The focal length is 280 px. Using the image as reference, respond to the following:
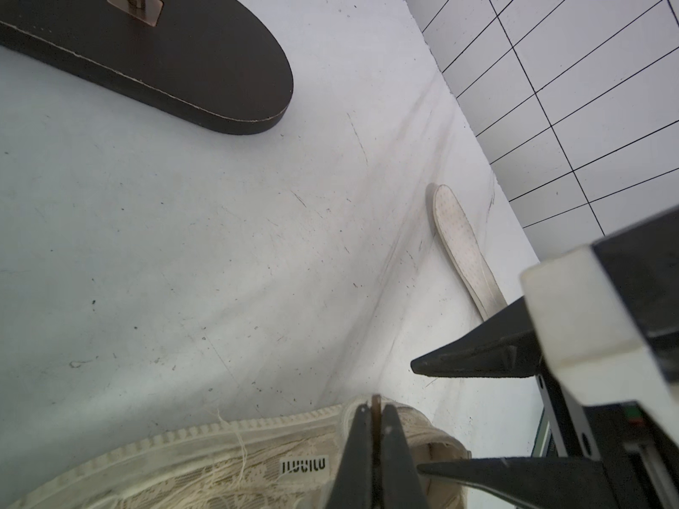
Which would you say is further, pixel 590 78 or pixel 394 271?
pixel 590 78

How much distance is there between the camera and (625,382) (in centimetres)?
5.8

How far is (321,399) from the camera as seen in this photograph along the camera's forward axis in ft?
0.697

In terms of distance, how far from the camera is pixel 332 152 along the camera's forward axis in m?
0.287

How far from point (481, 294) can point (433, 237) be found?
9.7cm

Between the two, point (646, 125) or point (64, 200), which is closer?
point (64, 200)

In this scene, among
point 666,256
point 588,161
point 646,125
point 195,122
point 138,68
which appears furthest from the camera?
point 588,161

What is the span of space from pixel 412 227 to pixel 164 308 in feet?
0.790

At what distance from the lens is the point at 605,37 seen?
37.3cm

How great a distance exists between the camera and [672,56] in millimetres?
335

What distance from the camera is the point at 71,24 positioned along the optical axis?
18.1 centimetres

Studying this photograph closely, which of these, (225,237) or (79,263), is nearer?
(79,263)

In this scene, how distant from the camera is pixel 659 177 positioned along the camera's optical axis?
1.264 ft

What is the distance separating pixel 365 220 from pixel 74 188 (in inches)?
8.07

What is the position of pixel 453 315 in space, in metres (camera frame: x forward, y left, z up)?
(0.317, -0.133, -0.066)

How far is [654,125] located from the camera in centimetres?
36.9

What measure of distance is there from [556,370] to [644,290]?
26 millimetres

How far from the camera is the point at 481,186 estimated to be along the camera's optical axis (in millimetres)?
441

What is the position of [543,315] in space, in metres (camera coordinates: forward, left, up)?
(0.073, -0.057, -0.016)

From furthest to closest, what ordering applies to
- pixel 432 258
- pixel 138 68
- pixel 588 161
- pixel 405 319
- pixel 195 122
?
pixel 588 161 → pixel 432 258 → pixel 405 319 → pixel 195 122 → pixel 138 68

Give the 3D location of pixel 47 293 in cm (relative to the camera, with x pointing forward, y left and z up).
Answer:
(15.8, 14.3, -1.8)

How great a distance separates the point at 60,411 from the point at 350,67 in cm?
36.8
